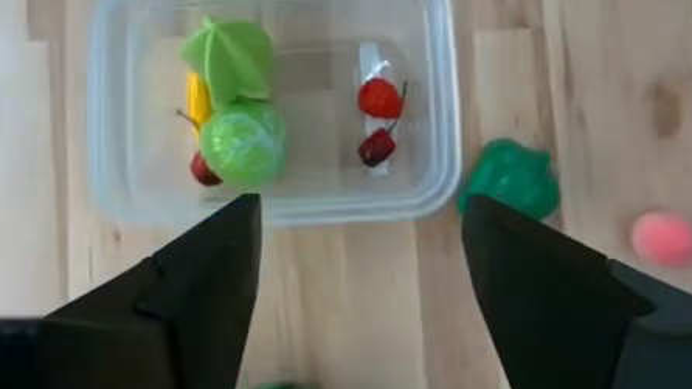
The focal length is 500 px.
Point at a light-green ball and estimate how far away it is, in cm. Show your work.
Location: (245, 135)
Edges: (200, 144), (286, 144)
Size in the image = 286 - 200 = 86 px
True size ≈ 4.7 cm
Distance = focal length * true size / size in the image = 500 * 4.7 / 86 = 27.3 cm
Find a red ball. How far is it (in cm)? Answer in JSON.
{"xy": [669, 242], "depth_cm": 27.7}
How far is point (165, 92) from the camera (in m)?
0.32
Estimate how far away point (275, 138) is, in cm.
27.9
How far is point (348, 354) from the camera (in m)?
0.30
